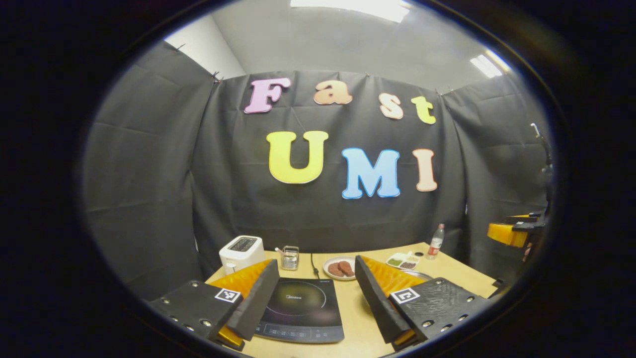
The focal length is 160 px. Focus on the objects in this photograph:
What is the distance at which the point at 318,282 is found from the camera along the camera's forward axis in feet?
1.56

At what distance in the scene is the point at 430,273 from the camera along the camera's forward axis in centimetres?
48.3

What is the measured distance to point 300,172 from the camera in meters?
0.83

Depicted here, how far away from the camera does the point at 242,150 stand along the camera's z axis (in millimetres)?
823

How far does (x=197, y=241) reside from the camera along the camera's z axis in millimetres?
763

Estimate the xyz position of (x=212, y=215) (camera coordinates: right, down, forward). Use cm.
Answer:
(-63.1, 22.4, 78.6)

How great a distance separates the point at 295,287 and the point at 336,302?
0.509 ft

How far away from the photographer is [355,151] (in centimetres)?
85.5

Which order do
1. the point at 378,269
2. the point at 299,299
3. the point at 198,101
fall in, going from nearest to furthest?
the point at 378,269
the point at 299,299
the point at 198,101

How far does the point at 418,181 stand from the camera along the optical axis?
0.87 m

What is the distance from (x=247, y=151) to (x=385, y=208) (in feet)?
2.89

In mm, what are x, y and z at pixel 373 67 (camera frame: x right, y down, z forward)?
(657, -1528, 1303)

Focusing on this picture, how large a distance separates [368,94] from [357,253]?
3.758ft

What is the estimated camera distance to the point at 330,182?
84.4 centimetres

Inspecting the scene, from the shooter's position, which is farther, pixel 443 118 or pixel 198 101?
pixel 443 118

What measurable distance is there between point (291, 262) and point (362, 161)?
0.69 m

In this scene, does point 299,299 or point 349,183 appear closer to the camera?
point 299,299

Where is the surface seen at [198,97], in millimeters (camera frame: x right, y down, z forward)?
(-809, -655, 701)

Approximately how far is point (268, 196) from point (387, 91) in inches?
44.34

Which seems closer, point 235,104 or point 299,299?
point 299,299

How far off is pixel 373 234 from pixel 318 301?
0.59 metres

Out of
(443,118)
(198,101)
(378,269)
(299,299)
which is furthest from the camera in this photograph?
(443,118)

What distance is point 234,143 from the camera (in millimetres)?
821
